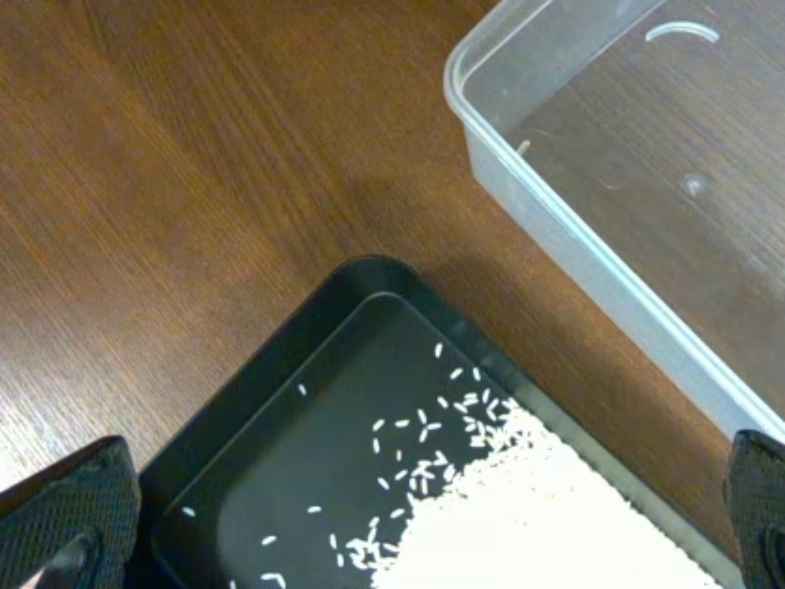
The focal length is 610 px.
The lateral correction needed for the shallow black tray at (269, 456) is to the left.
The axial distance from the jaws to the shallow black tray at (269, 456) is 145 mm.
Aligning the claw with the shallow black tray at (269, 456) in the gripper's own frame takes 79 mm to the left and 142 mm down.
